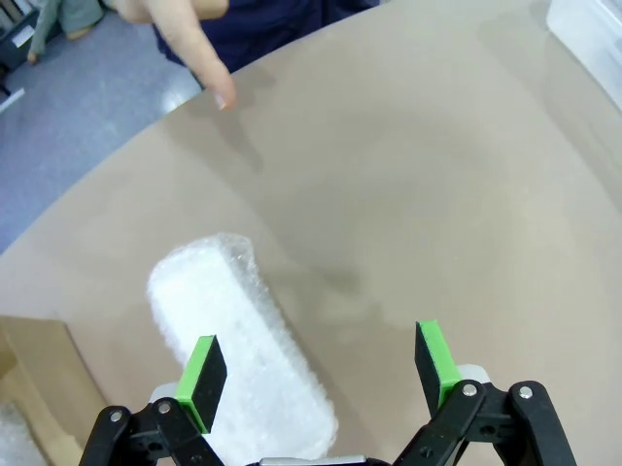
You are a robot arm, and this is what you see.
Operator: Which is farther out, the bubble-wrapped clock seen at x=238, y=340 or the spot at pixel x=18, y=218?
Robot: The spot at pixel x=18, y=218.
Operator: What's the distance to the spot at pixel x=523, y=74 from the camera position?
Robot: 318 mm.
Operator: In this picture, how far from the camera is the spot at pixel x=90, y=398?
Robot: 232 mm.
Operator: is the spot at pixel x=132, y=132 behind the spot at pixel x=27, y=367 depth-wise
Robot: Yes.
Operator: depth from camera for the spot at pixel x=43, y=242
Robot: 287 mm.
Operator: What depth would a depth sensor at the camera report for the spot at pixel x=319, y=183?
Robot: 292 mm.
